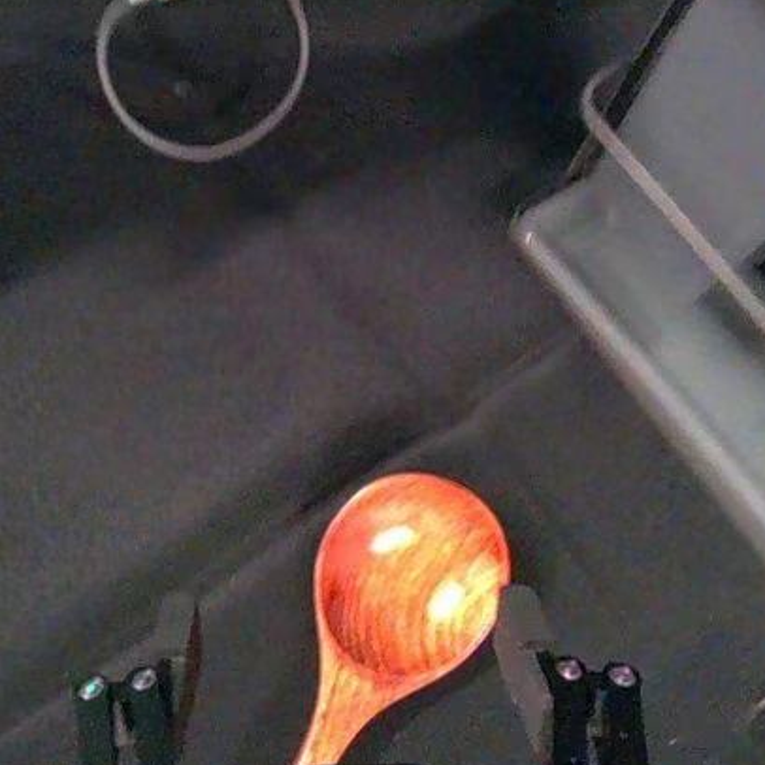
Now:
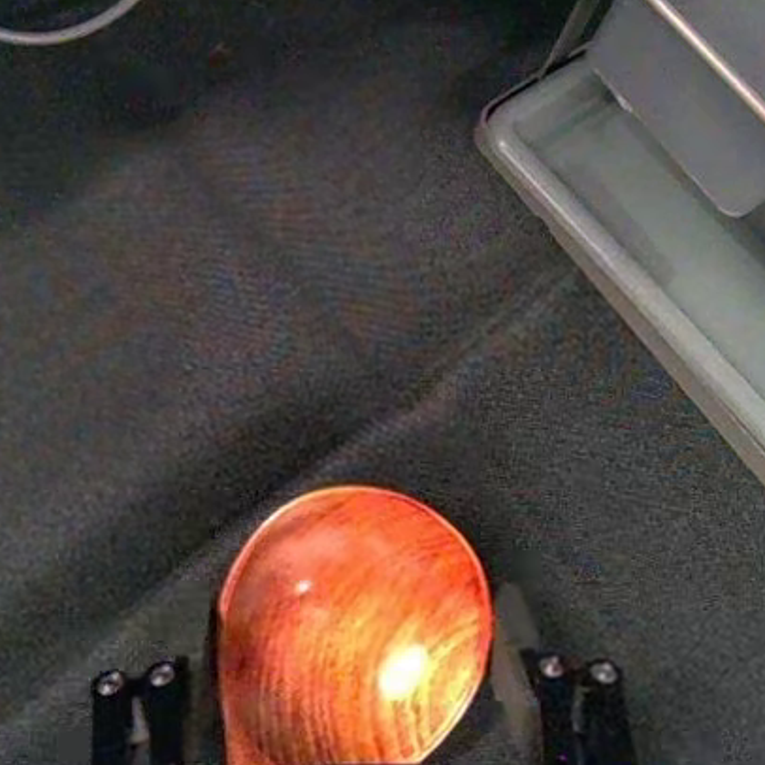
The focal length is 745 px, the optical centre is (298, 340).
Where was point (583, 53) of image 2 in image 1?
[591, 172]
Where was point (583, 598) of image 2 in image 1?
[576, 568]
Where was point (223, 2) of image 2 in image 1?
[326, 122]
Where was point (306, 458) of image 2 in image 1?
[381, 454]
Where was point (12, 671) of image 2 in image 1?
[167, 592]
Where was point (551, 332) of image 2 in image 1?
[560, 375]
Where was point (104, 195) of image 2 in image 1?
[237, 260]
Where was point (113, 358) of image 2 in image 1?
[242, 378]
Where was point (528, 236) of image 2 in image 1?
[546, 304]
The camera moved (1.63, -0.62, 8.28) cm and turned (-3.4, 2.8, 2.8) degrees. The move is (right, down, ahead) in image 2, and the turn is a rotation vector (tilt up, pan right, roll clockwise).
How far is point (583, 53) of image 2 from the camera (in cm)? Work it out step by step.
Match in image 1: (591, 172)
Lens distortion: small
Without the rotation = (591, 172) rotated by (3.4, -2.8, -2.8) degrees = (544, 115)
Parallax in y = 115 - 53 = 62 px
Pixels from centre = 115 - 340 = -225 px
Depth = (focal length * move down - pixels from centre * move ahead) / parallax = (745 * (-0.62) - (-225) * 8.28) / 62 = (-461.9 - (-1863)) / 62 = 1401.1 / 62 = 22.6 cm
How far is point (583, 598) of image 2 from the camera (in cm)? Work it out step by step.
Match in image 1: (576, 568)
Lens distortion: small
Without the rotation = (576, 568) rotated by (3.4, -2.8, -2.8) degrees = (541, 505)
Parallax in y = 505 - 598 = -93 px
Pixels from centre = 505 - 340 = 165 px
Depth = (focal length * move down - pixels from centre * move ahead) / parallax = (745 * (-0.62) - 165 * 8.28) / (-93) = (-461.9 - 1366.2) / (-93) = -1828.1 / (-93) = 19.7 cm
